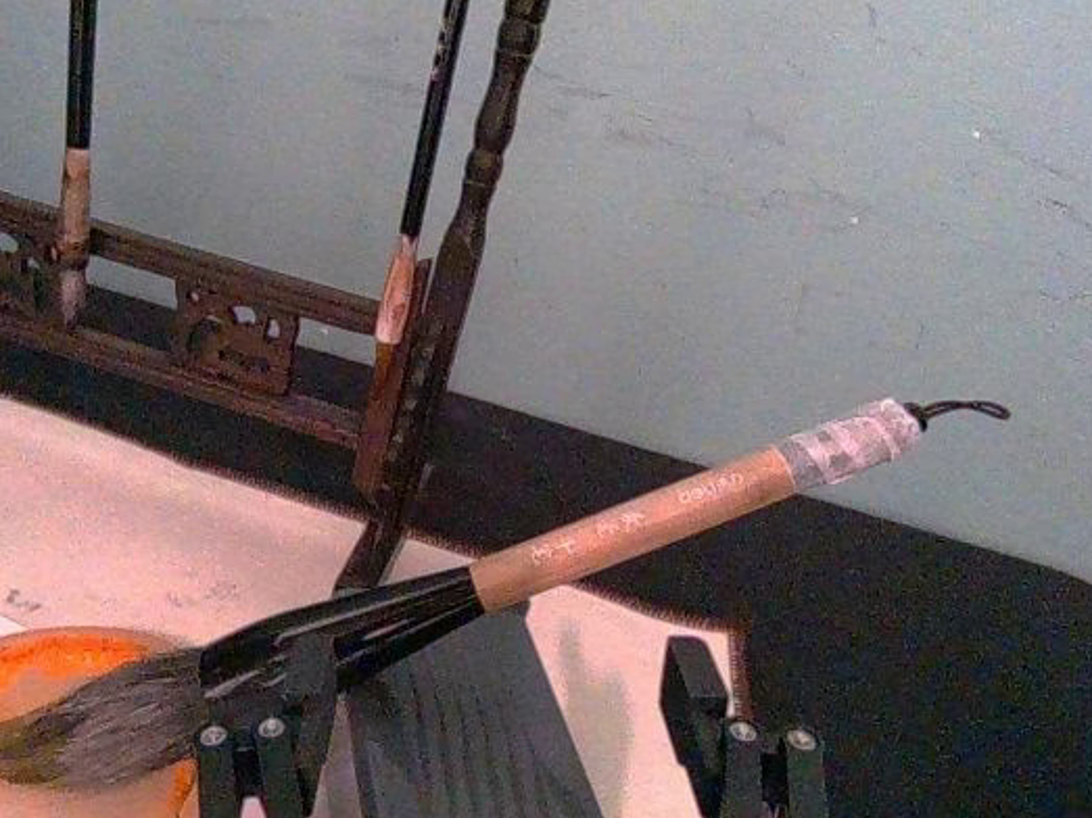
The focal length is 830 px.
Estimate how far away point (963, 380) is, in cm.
43.2
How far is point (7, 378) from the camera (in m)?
0.385
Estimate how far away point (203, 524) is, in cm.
32.9
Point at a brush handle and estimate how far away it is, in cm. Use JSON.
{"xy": [877, 432], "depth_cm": 19.4}
